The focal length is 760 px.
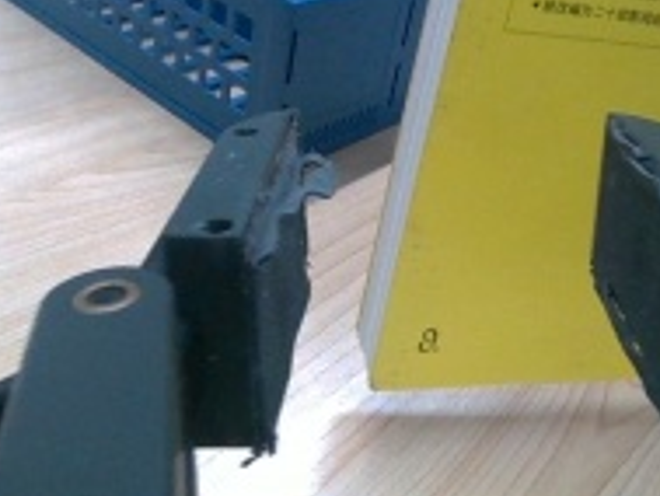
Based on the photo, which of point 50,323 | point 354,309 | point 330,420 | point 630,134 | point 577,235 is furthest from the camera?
point 354,309

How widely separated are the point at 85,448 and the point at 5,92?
1.210 feet

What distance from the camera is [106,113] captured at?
0.385 metres

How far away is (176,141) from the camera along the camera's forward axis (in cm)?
37.4

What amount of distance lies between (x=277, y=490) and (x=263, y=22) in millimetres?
191

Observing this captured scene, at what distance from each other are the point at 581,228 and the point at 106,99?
10.61 inches

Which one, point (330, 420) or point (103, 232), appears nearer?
point (330, 420)

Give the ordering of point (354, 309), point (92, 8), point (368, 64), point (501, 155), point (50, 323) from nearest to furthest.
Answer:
point (50, 323) → point (501, 155) → point (354, 309) → point (368, 64) → point (92, 8)

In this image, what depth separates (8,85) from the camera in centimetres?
39.1

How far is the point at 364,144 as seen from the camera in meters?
0.398

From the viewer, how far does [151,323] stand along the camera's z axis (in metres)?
0.073

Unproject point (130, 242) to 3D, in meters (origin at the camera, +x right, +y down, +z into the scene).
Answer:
(-0.079, -0.003, 0.313)

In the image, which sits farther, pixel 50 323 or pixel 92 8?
pixel 92 8

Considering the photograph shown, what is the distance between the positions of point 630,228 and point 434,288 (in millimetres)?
125

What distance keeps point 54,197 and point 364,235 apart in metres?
0.132

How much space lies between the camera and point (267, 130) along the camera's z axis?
10.5 cm

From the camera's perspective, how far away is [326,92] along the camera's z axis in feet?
1.165

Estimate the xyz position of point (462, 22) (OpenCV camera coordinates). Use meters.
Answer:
(0.031, -0.052, 0.170)

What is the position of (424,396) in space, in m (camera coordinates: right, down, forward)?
(0.034, 0.052, 0.272)

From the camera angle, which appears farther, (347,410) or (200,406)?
(347,410)

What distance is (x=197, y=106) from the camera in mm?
379

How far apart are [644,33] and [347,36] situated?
18.5cm

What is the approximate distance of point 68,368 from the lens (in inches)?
2.66
